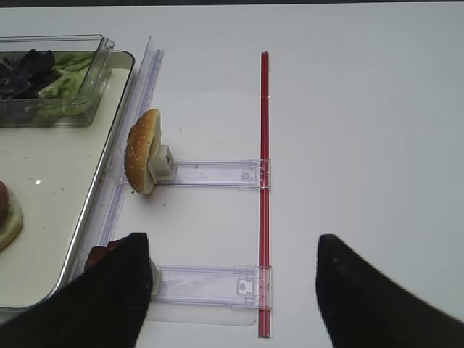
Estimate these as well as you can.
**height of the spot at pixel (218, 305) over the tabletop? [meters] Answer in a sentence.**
It's 0.000 m up.

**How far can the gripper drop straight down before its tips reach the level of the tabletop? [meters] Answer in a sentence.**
The drop is 0.222 m.

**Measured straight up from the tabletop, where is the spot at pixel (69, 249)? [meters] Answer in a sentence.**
Its height is 0.015 m.

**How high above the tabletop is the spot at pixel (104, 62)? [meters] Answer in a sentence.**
Its height is 0.034 m.

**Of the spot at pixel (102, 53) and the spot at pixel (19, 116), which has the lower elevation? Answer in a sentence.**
The spot at pixel (19, 116) is lower.

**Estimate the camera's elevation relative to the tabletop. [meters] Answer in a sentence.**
It's 0.337 m up.

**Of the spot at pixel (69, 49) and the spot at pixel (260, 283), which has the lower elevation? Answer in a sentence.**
It's the spot at pixel (260, 283).

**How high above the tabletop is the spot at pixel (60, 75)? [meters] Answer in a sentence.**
Its height is 0.028 m.

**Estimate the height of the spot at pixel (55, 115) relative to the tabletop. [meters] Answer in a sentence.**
It's 0.021 m up.

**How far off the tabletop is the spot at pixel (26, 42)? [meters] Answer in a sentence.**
It's 0.037 m up.

